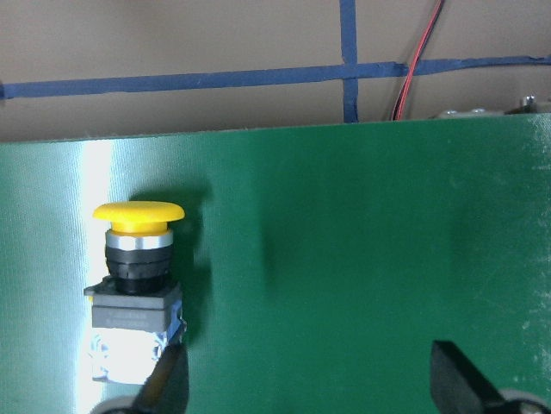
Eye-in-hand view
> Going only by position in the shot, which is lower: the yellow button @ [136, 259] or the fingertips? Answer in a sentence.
In the shot, the fingertips appear lower than the yellow button @ [136, 259].
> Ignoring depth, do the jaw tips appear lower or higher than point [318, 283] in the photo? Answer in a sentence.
The jaw tips are lower in the photo.
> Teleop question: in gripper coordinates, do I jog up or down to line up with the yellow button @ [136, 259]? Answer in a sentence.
Move up.
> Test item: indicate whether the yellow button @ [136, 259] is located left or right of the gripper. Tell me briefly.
Left, that's it.
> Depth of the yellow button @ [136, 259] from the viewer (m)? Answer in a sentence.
I'd estimate 0.18 metres.
